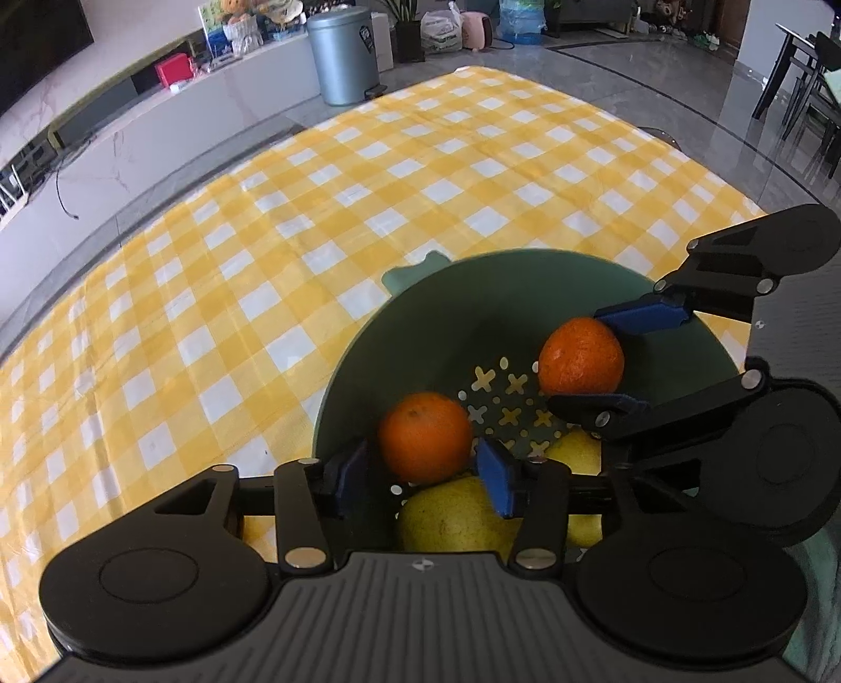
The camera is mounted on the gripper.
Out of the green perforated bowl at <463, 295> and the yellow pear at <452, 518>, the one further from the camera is the green perforated bowl.
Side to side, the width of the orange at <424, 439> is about 1.4 in.
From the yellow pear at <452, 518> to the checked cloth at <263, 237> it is 11.5 in.
